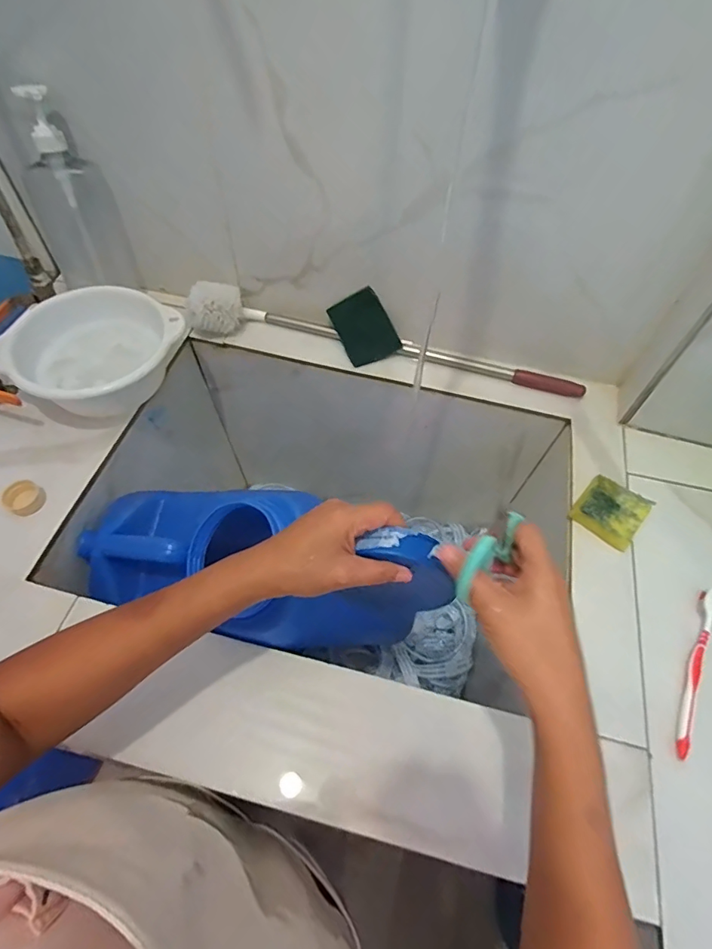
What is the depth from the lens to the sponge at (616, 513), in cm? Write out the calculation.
Opposite edges: (581, 493), (640, 528)
Actual size across the view ≈ 8.3 cm
Size in pixels = √((640 − 581)² + (528 − 493)²) = 69 px
Focal length ≈ 480 px
Depth = focal length × actual size / size in pixels = 480 × 8.3 / 69 = 57.7 cm
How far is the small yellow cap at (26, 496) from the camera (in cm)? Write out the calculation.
Opposite edges: (0, 498), (46, 498)
Actual size across the view ≈ 5.5 cm
Size in pixels = 46 − 0 = 46 px
Depth = focal length × actual size / size in pixels = 480 × 5.5 / 46 = 57.4 cm
